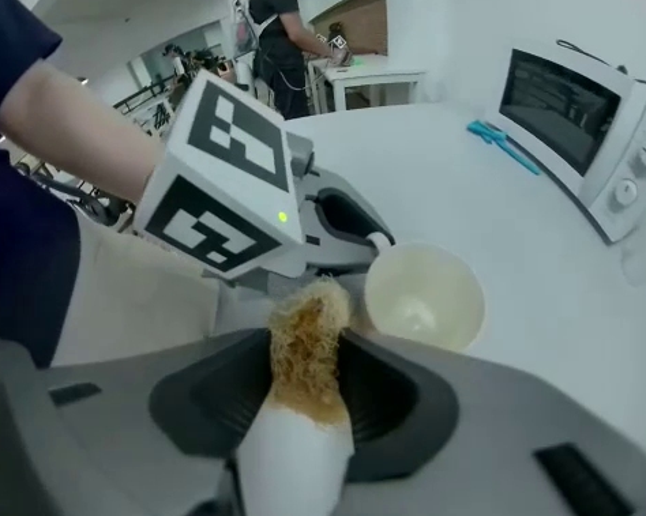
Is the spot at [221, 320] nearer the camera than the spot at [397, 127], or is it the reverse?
The spot at [221, 320] is closest.
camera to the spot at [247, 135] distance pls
85 mm or so.
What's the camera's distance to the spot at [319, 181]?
It's about 166 mm away.
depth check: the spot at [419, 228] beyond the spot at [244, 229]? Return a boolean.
true
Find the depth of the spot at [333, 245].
The camera is 149 mm from the spot at [333, 245].
